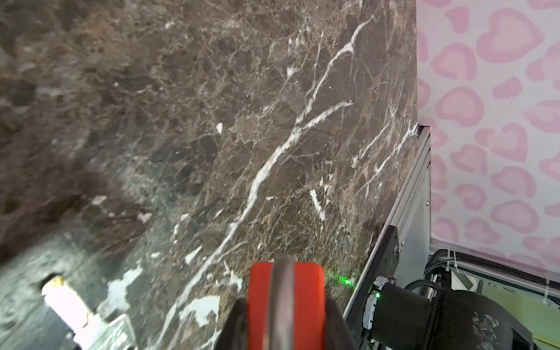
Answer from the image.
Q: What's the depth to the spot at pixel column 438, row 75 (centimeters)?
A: 49.3
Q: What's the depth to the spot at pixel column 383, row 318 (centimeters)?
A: 35.3
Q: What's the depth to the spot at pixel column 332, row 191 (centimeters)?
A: 27.2
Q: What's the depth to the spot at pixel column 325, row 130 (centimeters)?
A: 24.3
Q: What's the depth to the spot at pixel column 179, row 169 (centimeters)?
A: 14.2
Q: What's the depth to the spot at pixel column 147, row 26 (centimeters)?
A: 11.6
